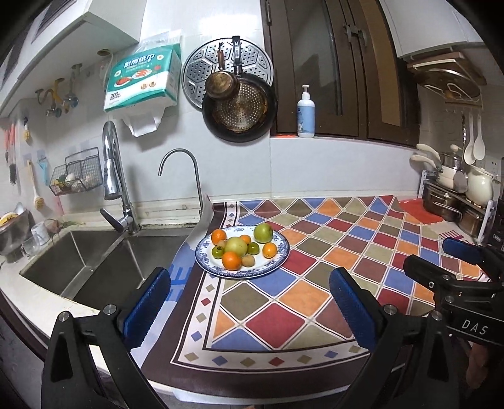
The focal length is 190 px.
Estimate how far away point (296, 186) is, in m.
0.656
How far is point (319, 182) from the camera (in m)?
0.651
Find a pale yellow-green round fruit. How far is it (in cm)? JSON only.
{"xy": [235, 244], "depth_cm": 40.9}
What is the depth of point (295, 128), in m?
0.635
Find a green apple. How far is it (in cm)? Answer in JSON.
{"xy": [263, 232], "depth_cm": 46.1}
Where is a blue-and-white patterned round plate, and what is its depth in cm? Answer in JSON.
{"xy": [263, 266], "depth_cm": 38.8}
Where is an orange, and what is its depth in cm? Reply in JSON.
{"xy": [231, 261], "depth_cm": 37.3}
